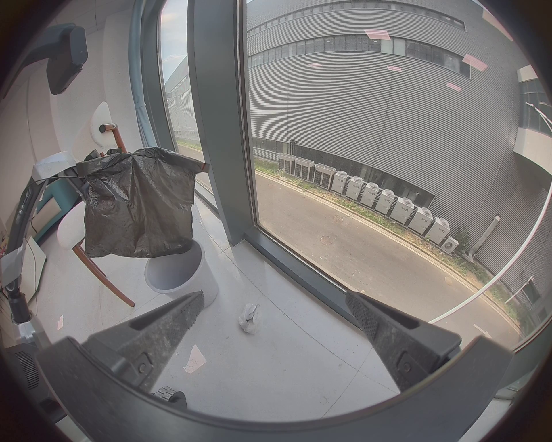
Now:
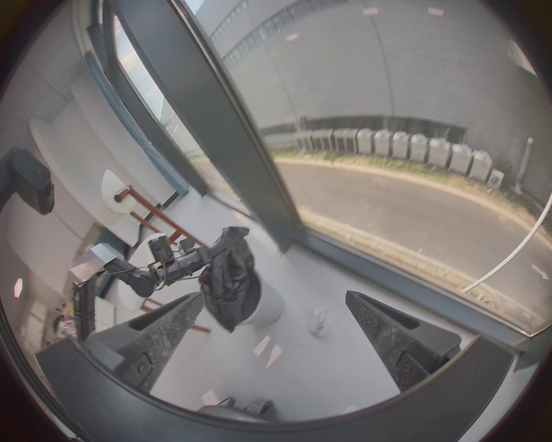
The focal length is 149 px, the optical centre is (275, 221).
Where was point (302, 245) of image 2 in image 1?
[251, 243]
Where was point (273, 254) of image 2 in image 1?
[221, 245]
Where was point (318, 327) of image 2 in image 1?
[247, 320]
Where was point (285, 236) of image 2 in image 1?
[238, 231]
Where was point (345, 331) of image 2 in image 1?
[274, 330]
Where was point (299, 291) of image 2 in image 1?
[237, 283]
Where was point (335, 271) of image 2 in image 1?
[275, 272]
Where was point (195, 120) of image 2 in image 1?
[203, 92]
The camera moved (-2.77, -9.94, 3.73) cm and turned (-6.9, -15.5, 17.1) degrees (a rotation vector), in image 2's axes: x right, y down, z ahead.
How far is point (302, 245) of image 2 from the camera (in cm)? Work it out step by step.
Match in image 1: (251, 243)
Lens distortion: small
Without the rotation = (251, 243) rotated by (6.9, 15.5, -17.1) degrees = (296, 225)
Parallax in y = 225 - 245 = -20 px
Pixels from centre = 225 - 221 = 4 px
Depth = (focal length * move down - pixels from centre * move ahead) / parallax = (149 * (-9.94) - 4 * 3.73) / (-20) = (-1481.06 - 14.92) / (-20) = -1495.98 / (-20) = 74.8 cm
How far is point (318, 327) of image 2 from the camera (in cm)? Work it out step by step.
Match in image 1: (247, 320)
Lens distortion: too large to triangulate
Depth ~ 49.0 cm
